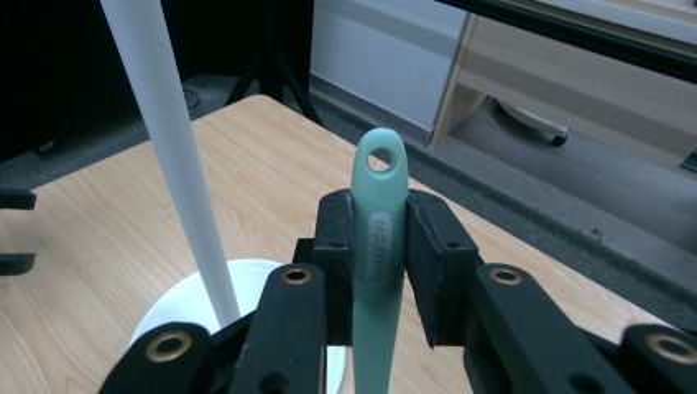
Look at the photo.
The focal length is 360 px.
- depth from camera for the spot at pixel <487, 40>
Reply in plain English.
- From the lens, the spot at pixel <487, 40> is about 130.8 cm away.
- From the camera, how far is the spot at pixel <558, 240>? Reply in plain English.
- Relative to the camera, the spot at pixel <558, 240> sits at a depth of 133.4 cm.
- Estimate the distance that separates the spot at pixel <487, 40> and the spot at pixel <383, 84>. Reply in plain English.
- The direct distance between the spot at pixel <487, 40> and the spot at pixel <383, 84> works out to 48.9 cm.
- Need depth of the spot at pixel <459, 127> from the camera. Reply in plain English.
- Seen from the camera, the spot at pixel <459, 127> lies at a depth of 183.4 cm.
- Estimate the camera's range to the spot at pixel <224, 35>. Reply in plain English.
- The spot at pixel <224, 35> appears at a camera distance of 169.8 cm.
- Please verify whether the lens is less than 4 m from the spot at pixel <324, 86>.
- yep
